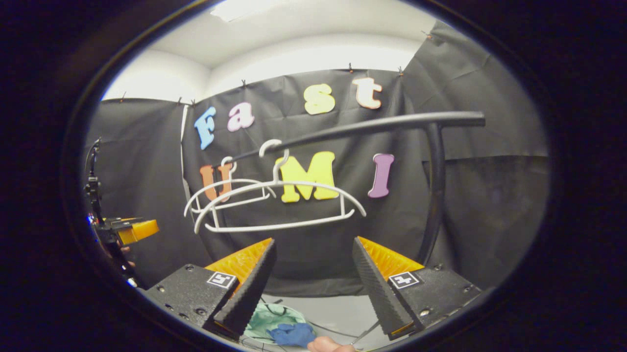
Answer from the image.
> I'd like the distance from the camera to the spot at pixel (357, 192). [centimeters] No need to be exact.
86
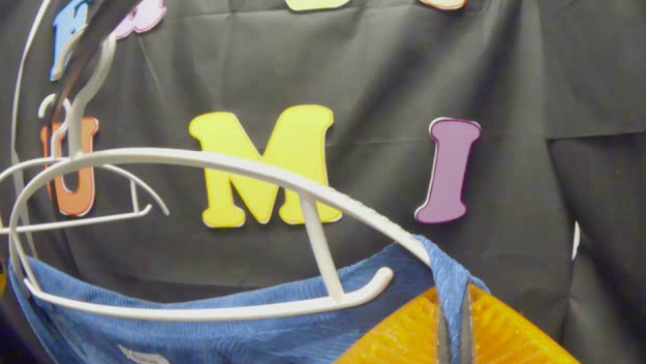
> I'd like the distance from the camera to the spot at pixel (366, 143). [centimeters] No need to be exact.
73
